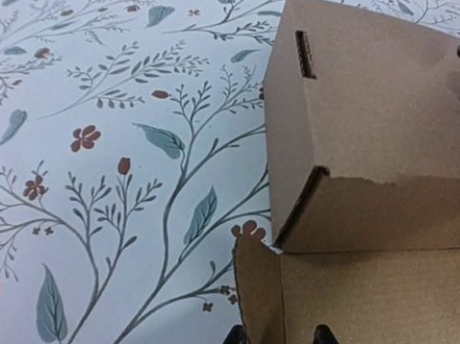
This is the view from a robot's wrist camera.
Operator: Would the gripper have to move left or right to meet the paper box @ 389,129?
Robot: right
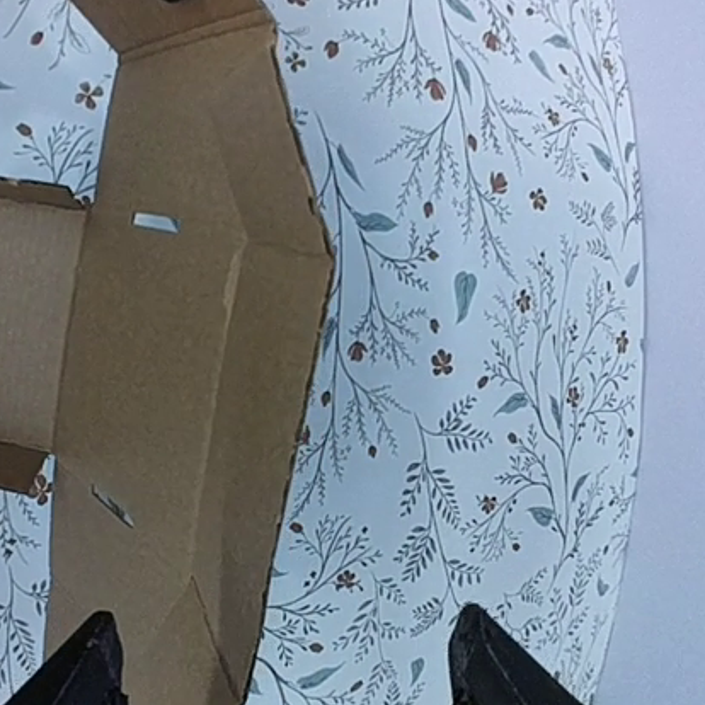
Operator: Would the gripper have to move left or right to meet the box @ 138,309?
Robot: left
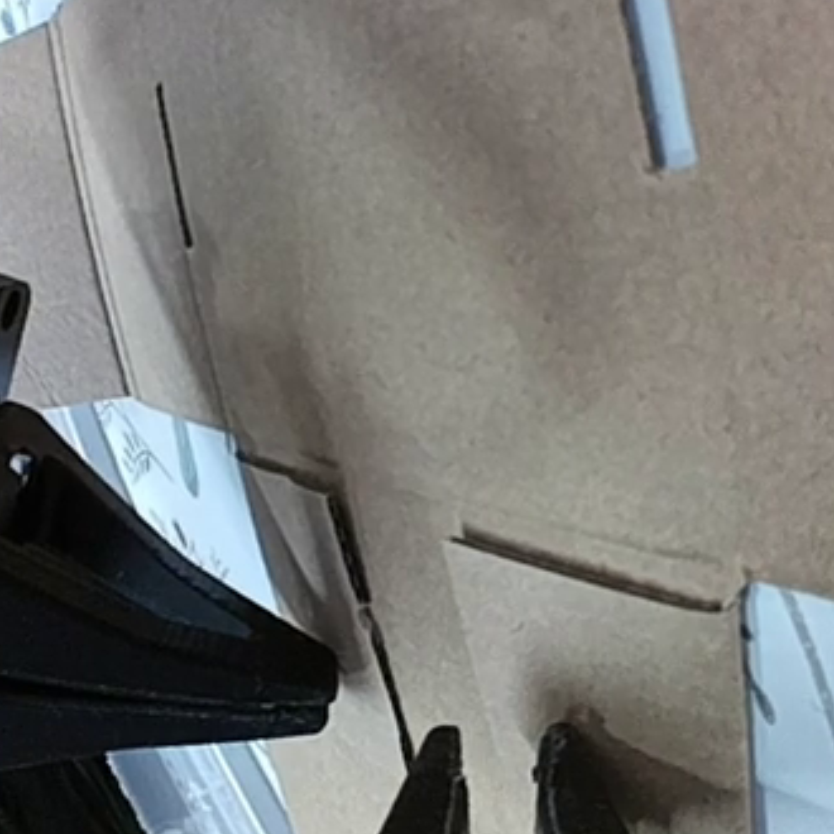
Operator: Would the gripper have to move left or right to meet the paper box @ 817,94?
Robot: right
